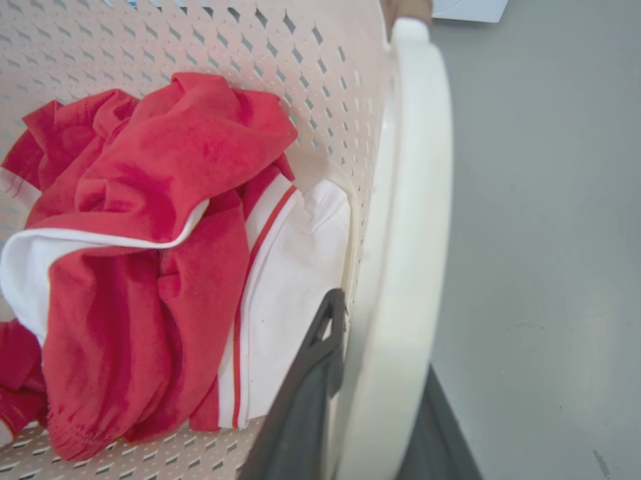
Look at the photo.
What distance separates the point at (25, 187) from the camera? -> 8.0 in
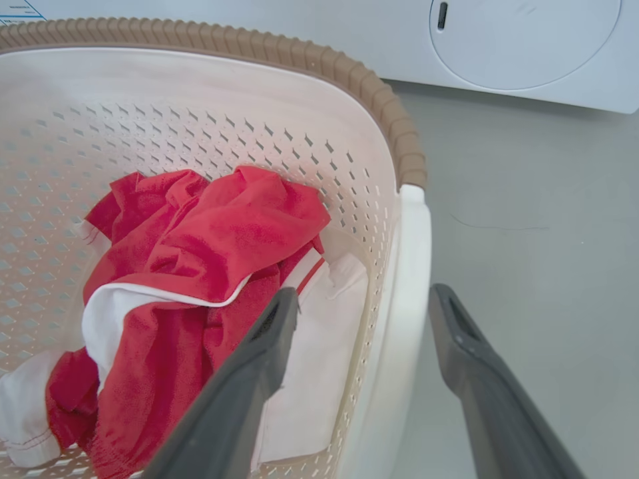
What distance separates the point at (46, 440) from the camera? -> 6.9 in
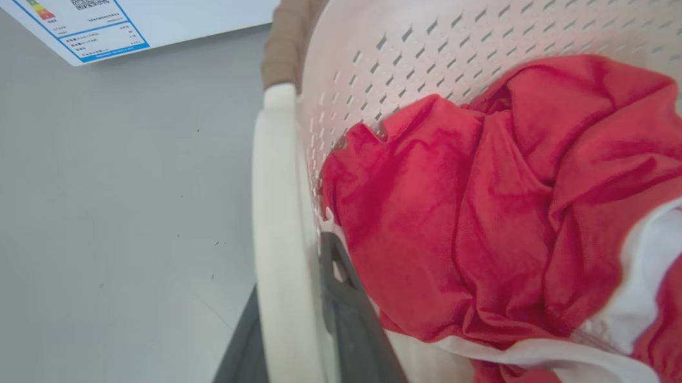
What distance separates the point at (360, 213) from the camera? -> 7.6 in
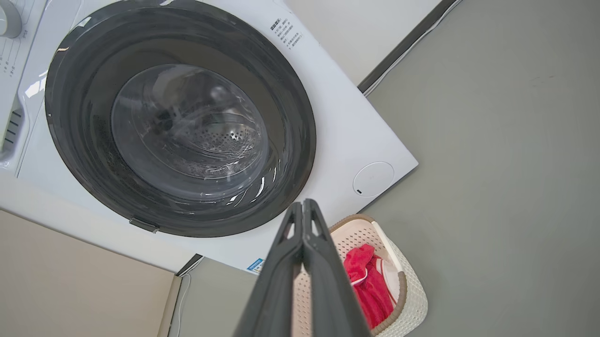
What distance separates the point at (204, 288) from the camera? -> 52.5 in
